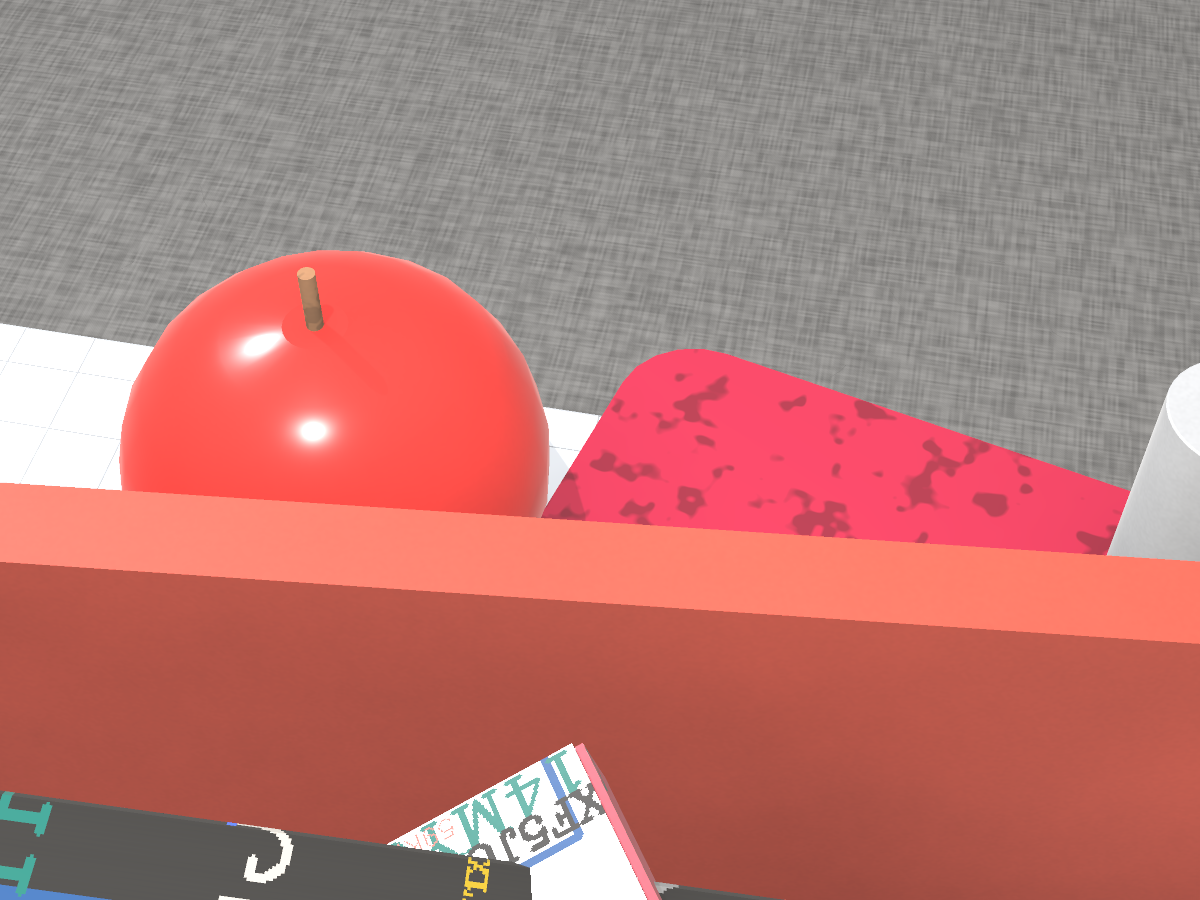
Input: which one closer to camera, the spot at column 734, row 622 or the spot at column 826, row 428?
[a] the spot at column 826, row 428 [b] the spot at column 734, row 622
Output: b
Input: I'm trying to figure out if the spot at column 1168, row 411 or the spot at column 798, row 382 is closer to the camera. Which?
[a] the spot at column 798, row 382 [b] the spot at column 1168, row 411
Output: b
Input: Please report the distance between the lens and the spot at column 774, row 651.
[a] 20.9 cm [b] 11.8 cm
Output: a
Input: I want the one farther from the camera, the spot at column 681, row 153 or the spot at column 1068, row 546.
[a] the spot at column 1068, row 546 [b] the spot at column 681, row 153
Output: b
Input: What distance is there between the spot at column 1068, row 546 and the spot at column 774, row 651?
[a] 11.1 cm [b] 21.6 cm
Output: a
